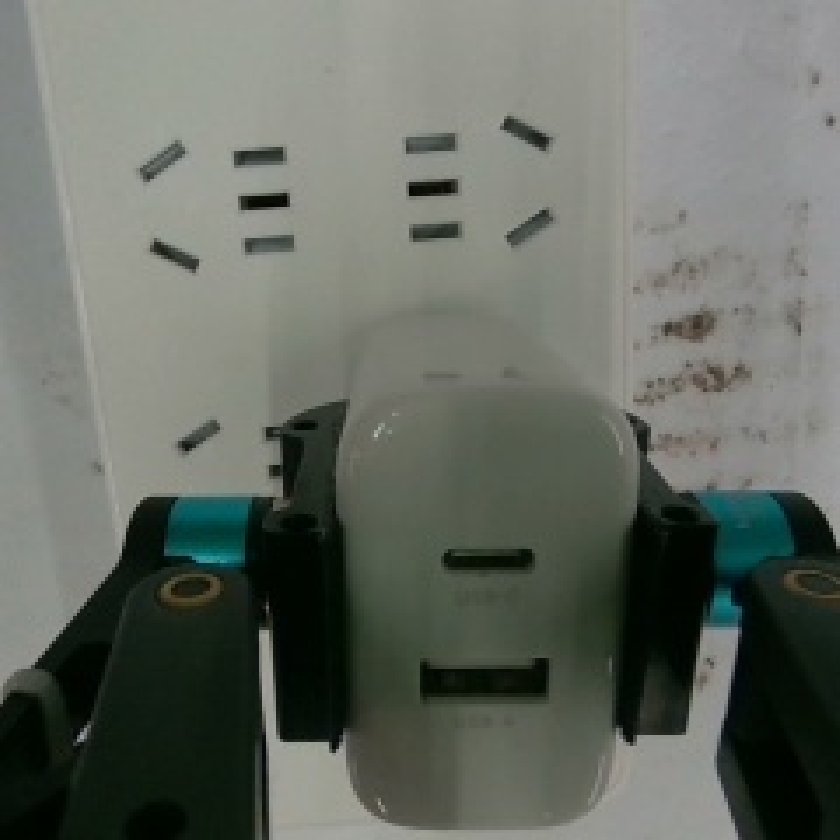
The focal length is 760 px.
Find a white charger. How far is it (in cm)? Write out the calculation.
Pixel: (488, 460)
Edges: (348, 570), (624, 570)
Size in the image = 624 - 348 = 276 px
Actual size: about 2.9 cm
Depth = focal length * actual size / size in the image = 760 * 2.9 / 276 = 8.0 cm
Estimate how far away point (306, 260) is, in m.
0.116
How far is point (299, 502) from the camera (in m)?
0.081
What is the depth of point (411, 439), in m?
0.075
